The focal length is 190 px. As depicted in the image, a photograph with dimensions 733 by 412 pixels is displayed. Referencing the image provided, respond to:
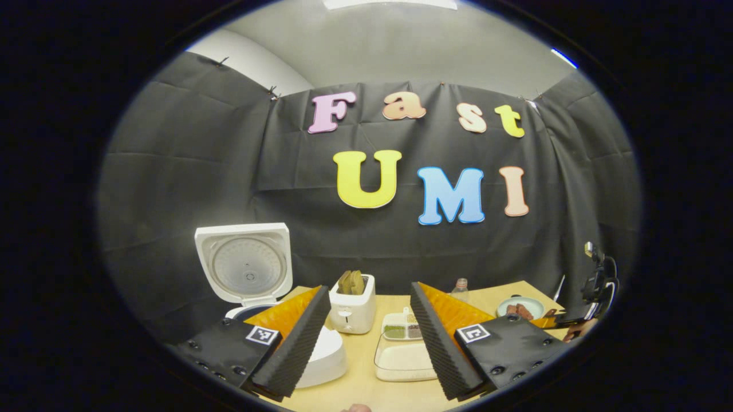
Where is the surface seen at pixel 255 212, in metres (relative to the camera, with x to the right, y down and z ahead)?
(-0.679, 0.025, 0.952)

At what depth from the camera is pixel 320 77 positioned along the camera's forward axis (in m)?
1.939

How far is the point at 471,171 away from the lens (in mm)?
818

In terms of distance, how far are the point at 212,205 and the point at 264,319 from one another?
964 millimetres

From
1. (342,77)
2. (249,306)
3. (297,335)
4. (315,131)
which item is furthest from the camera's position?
(342,77)

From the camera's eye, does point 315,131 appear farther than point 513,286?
Yes

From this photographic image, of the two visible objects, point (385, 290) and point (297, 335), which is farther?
point (385, 290)

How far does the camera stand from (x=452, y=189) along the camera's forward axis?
0.835 m

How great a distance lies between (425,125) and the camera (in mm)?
866

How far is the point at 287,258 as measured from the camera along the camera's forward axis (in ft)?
1.537

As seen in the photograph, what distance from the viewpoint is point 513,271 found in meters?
0.758

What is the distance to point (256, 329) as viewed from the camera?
0.062m

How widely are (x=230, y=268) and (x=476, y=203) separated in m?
1.036

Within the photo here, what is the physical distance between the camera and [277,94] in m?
1.038

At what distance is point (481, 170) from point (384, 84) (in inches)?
32.97

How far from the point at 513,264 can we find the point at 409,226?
69.8 centimetres

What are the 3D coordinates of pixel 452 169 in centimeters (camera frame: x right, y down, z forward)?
(42.8, -23.0, 84.0)

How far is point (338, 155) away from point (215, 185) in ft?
2.301

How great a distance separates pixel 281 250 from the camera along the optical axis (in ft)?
1.473

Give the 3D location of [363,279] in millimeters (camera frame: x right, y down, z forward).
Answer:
(-20, 309, 656)

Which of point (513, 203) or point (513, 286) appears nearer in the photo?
point (513, 286)

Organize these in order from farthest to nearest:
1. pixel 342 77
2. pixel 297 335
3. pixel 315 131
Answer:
pixel 342 77
pixel 315 131
pixel 297 335

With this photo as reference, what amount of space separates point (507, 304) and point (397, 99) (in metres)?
1.322
